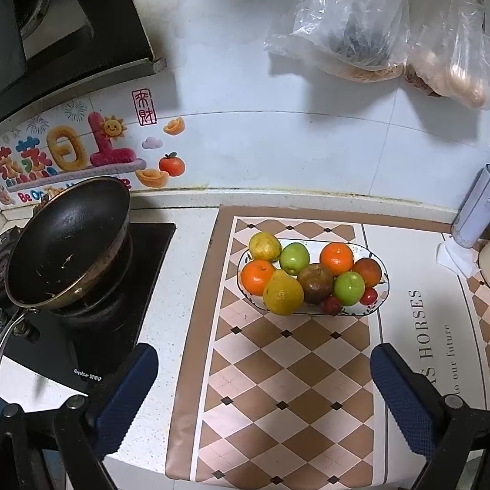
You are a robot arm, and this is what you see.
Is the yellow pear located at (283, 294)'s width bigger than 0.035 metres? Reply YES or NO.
YES
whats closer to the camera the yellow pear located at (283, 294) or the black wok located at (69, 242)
yellow pear
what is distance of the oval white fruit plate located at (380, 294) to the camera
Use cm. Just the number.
44
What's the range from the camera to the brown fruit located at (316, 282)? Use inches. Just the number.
16
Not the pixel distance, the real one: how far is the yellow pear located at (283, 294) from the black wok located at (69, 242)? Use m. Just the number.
0.47
